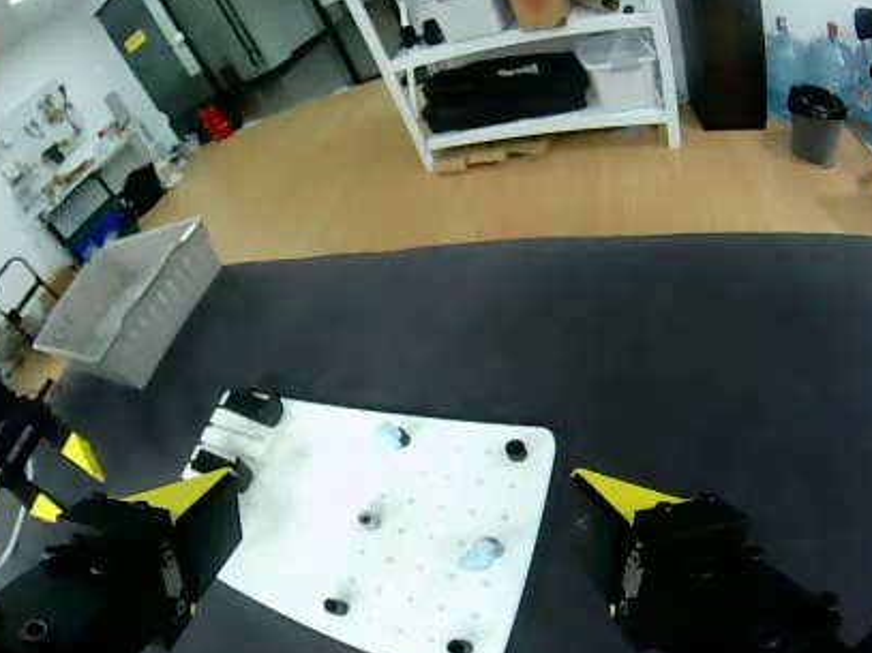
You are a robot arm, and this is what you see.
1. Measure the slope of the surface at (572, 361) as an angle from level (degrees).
0
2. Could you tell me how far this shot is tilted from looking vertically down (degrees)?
45
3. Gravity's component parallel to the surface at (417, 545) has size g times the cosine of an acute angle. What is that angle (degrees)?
88
